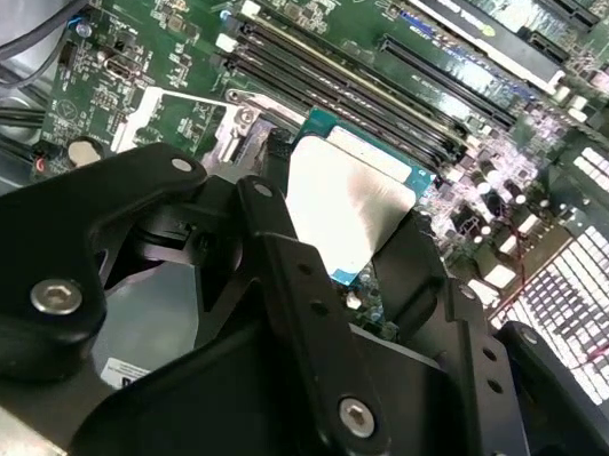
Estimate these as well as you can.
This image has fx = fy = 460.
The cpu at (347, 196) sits 15 cm from the camera.
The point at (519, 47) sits 18 cm from the camera.
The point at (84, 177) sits 9 cm from the camera.
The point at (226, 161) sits 28 cm from the camera.
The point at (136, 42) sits 25 cm from the camera.
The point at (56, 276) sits 6 cm from the camera.
